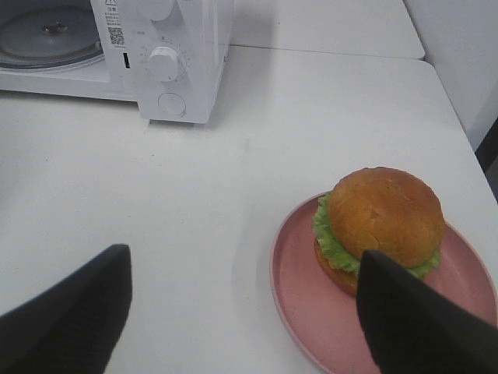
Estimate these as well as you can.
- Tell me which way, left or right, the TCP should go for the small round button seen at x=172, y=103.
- Left.
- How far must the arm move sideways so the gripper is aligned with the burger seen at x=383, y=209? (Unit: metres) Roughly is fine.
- 0.11 metres right.
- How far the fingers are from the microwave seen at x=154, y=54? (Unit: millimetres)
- 368 millimetres.
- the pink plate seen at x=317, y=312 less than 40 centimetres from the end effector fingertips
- Yes.
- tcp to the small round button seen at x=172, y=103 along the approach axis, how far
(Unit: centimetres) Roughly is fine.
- 39 centimetres.
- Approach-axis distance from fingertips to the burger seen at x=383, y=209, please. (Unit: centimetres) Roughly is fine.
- 18 centimetres.
